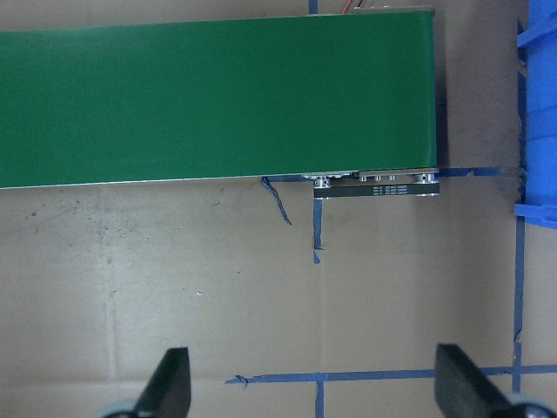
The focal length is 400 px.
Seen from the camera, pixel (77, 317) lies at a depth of 0.477 m.
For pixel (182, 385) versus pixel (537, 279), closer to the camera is pixel (182, 385).
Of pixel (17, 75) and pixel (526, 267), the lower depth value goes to pixel (17, 75).
